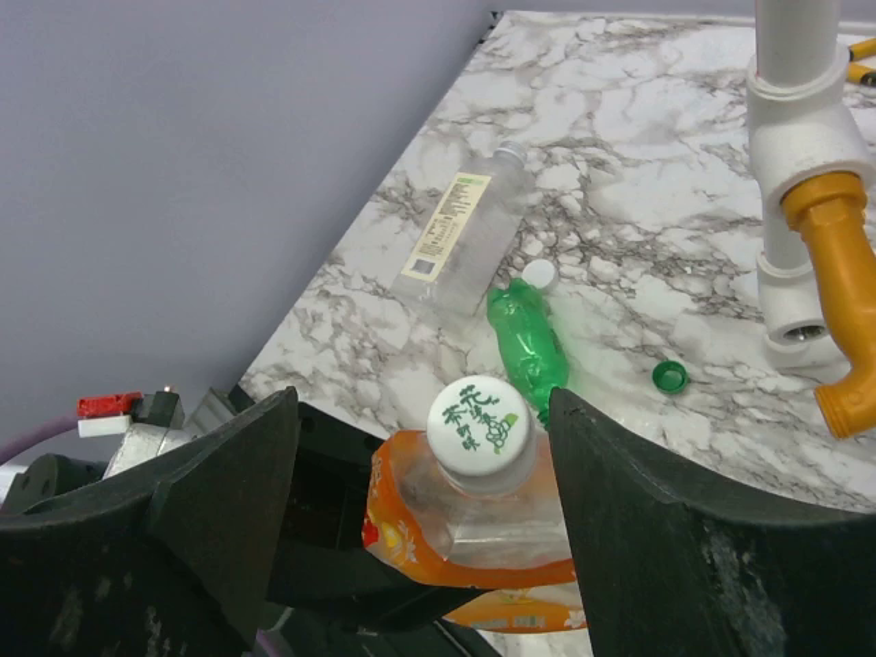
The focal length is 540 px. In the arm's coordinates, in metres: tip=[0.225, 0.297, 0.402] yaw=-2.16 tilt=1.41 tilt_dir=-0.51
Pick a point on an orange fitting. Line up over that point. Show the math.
Orange fitting: at (838, 274)
Spot straight below the gripper: (431, 409)
Offset right in the picture ≈ 0.126 m
Offset up in the picture ≈ 0.056 m
Picture right, in the arm's axes = (cos(yaw), sin(yaw)) = (cos(-2.16), sin(-2.16)) = (-0.556, -0.831)
Picture up, in the arm's axes = (-sin(yaw), cos(yaw)) = (0.831, -0.556)
Move = offset right × picture right + offset up × picture up = 0.126 × (-0.556, -0.831) + 0.056 × (0.831, -0.556) = (-0.024, -0.136) m
Goal = tip + move = (0.225, 0.297) + (-0.024, -0.136) = (0.201, 0.161) m
Distance to move = √((-0.024)² + (-0.136)²) = 0.138 m
Lined up before the move (within 0.02 m)? 0.138 ≥ 0.02, so no
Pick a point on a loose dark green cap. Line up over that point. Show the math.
Loose dark green cap: at (670, 375)
Spot straight below the gripper: (431, 409)
Offset right in the picture ≈ 0.052 m
Offset up in the picture ≈ 0.149 m
Picture right, in the arm's axes = (cos(yaw), sin(yaw)) = (cos(-2.16), sin(-2.16)) = (-0.556, -0.831)
Picture up, in the arm's axes = (-sin(yaw), cos(yaw)) = (0.831, -0.556)
Move = offset right × picture right + offset up × picture up = 0.052 × (-0.556, -0.831) + 0.149 × (0.831, -0.556) = (0.095, -0.126) m
Goal = tip + move = (0.225, 0.297) + (0.095, -0.126) = (0.320, 0.171) m
Distance to move = √(0.095² + (-0.126)²) = 0.158 m
Lined up before the move (within 0.02 m)? 0.158 ≥ 0.02, so no
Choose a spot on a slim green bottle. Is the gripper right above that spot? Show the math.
Slim green bottle: at (527, 342)
Spot straight below the gripper: (431, 409)
Offset right in the picture ≈ -0.066 m (as if seen from straight overhead; perspective puts the point's pixel right of the landing spot)
Offset up in the picture ≈ 0.192 m
Picture right, in the arm's axes = (cos(yaw), sin(yaw)) = (cos(-2.16), sin(-2.16)) = (-0.556, -0.831)
Picture up, in the arm's axes = (-sin(yaw), cos(yaw)) = (0.831, -0.556)
Move = offset right × picture right + offset up × picture up = -0.066 × (-0.556, -0.831) + 0.192 × (0.831, -0.556) = (0.196, -0.052) m
Goal = tip + move = (0.225, 0.297) + (0.196, -0.052) = (0.421, 0.245) m
Distance to move = √(0.196² + (-0.052)²) = 0.203 m
Lined up (within 0.02 m)? 0.203 ≥ 0.02, so no
